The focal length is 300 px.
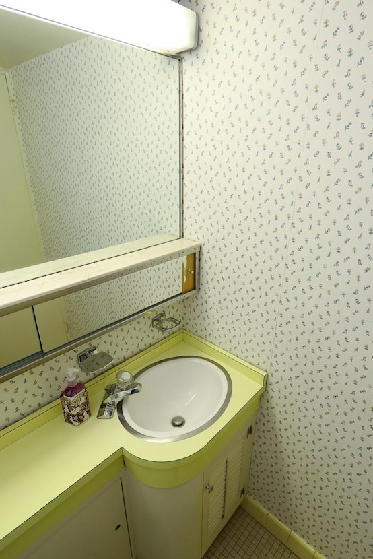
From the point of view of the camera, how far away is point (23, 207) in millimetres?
1254

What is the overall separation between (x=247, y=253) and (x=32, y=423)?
1015mm

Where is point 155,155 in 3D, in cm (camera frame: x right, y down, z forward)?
(-13, -54, 133)

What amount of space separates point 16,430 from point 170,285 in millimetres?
775

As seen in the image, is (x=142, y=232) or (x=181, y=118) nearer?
(x=181, y=118)

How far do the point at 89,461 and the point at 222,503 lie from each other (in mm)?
763

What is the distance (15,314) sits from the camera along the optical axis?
2.96 feet

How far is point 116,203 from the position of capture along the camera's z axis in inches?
57.4

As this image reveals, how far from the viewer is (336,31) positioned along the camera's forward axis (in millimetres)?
791

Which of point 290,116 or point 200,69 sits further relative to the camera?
point 200,69

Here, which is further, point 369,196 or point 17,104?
point 17,104

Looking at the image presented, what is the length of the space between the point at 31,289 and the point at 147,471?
0.72 meters

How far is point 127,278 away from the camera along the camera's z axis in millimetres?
1174

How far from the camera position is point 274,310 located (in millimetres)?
1183

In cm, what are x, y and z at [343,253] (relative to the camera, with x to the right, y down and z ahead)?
(49, -8, 93)

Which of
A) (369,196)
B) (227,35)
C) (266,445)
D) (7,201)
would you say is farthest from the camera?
(266,445)

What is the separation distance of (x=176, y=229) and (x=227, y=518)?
4.80ft

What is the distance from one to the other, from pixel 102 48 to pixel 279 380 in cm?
151

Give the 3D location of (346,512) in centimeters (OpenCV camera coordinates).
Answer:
(65, 95, 121)

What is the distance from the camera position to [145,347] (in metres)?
1.47

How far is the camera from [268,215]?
42.6 inches

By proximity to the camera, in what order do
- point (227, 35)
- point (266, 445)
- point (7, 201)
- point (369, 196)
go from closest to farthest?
1. point (369, 196)
2. point (227, 35)
3. point (7, 201)
4. point (266, 445)

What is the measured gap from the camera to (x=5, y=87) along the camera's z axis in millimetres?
1105
